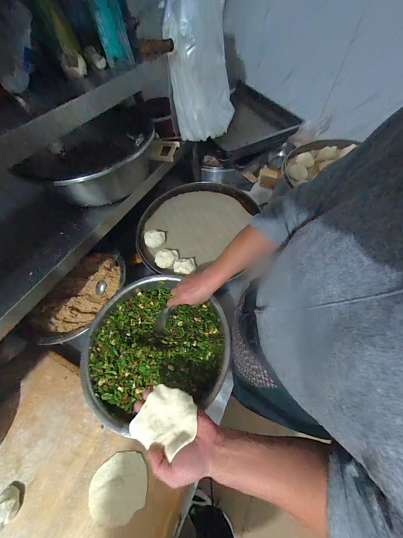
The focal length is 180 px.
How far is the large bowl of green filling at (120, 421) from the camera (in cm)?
51.6
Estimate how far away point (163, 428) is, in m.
0.312
